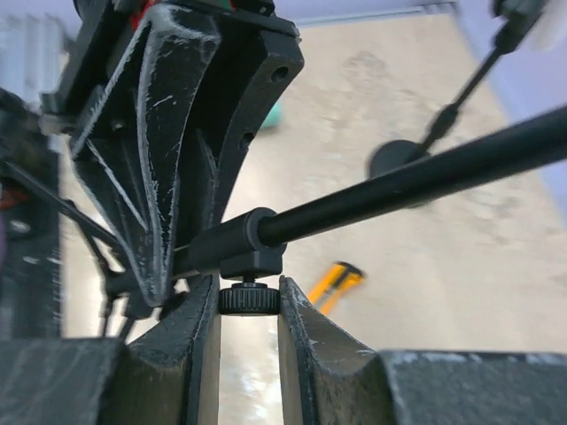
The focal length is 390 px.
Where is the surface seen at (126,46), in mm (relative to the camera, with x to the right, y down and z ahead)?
(-54, -57, 129)

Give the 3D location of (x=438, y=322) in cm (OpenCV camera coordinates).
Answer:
(19.8, 14.1, 50.2)

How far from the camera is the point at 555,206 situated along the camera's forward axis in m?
0.593

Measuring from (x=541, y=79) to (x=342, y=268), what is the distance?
44.4 cm

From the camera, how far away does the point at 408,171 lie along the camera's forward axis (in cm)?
8.9

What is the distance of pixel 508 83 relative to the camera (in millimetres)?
677

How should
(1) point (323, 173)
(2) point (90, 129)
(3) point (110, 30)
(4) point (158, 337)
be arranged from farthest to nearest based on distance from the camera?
(1) point (323, 173), (2) point (90, 129), (3) point (110, 30), (4) point (158, 337)

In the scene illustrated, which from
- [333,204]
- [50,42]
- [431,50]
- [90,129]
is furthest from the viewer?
[431,50]

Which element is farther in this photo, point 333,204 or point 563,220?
point 563,220

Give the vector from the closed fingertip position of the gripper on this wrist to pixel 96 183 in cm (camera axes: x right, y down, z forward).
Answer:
(-7.4, -4.1, 2.4)

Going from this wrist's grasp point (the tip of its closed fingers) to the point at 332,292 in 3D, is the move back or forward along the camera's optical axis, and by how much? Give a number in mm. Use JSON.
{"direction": "forward", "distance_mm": 342}

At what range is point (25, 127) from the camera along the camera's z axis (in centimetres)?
44.7

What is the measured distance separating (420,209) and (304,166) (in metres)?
0.178

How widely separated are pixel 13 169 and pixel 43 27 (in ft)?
1.152

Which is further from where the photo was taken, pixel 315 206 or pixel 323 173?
pixel 323 173

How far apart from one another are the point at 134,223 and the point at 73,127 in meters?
0.050

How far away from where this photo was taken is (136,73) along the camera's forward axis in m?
0.130

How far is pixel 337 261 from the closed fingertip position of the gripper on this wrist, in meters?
0.386

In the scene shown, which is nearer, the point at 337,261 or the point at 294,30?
the point at 294,30

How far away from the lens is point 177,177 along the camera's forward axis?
0.497 ft

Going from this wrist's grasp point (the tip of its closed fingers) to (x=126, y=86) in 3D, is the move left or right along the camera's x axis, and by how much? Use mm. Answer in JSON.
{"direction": "left", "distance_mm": 44}

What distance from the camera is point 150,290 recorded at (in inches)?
6.60

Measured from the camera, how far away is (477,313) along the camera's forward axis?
512 millimetres

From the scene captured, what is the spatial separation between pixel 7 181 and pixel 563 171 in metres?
0.800

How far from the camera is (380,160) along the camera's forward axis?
0.578m

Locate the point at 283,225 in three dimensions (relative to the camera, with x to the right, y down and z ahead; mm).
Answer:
(0, 4, 118)

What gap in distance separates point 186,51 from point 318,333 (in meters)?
0.091
